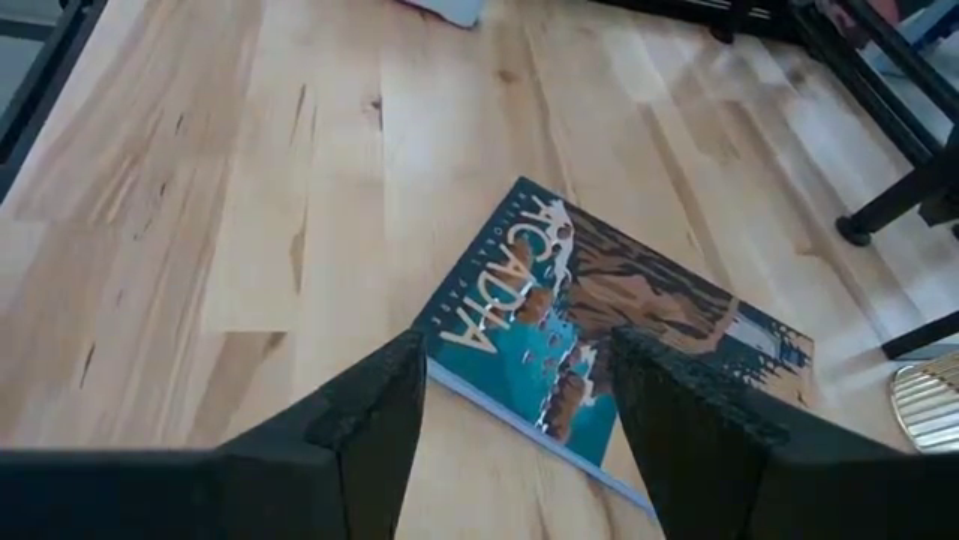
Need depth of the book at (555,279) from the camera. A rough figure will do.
Roughly 0.29 m
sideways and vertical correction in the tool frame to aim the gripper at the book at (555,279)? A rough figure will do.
Right: 0.04 m; down: 0.05 m
